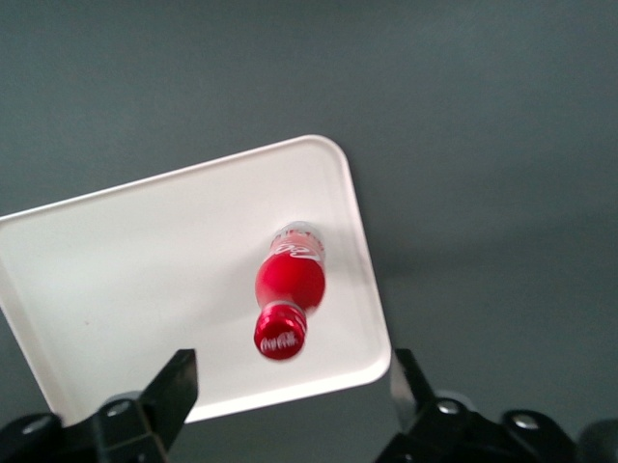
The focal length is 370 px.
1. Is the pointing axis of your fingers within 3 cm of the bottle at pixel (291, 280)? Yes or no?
yes
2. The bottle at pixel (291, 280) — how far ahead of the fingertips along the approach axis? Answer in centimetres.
around 7.0 cm
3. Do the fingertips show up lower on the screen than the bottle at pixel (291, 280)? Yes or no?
yes
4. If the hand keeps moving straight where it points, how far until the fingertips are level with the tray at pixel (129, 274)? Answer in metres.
around 0.198 m
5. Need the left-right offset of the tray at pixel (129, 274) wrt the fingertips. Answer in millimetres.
167 mm left
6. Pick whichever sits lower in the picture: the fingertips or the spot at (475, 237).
the fingertips
